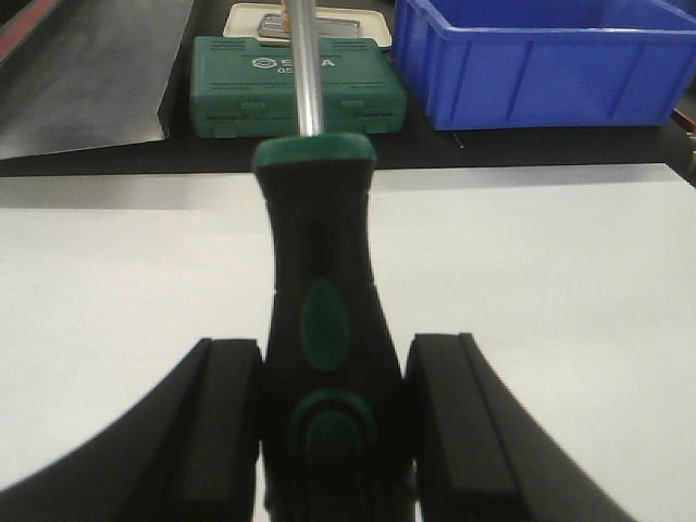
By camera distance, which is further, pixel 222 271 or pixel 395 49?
pixel 395 49

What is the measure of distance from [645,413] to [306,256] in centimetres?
57.1

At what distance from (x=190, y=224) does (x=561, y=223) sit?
53.6 centimetres

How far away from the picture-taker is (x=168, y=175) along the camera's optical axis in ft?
2.736

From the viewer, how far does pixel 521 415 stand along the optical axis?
0.086 metres

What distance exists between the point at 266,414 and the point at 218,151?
0.790m

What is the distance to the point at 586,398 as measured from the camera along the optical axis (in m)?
0.554

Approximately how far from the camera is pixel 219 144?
2.806 feet

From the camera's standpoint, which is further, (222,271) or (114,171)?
(114,171)

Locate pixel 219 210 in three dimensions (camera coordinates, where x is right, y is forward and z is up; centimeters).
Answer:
(-16.7, 77.3, 3.9)

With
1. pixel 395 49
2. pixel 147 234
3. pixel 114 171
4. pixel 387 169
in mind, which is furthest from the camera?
pixel 395 49

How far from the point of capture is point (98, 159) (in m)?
0.824

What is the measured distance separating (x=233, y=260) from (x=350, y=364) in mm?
609

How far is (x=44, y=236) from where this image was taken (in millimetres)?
705

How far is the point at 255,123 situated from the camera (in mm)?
846

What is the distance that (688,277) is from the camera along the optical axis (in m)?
0.717

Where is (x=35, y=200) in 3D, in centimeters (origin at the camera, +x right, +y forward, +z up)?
(-42.3, 76.4, 5.2)

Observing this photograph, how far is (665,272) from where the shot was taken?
0.722m

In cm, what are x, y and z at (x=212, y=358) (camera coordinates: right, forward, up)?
(-2.3, 10.2, -2.3)

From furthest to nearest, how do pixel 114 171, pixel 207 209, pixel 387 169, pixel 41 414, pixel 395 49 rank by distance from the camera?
pixel 395 49 → pixel 387 169 → pixel 114 171 → pixel 207 209 → pixel 41 414

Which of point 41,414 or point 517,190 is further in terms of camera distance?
point 517,190

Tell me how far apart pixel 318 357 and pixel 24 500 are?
4.9cm

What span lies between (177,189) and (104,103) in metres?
0.199
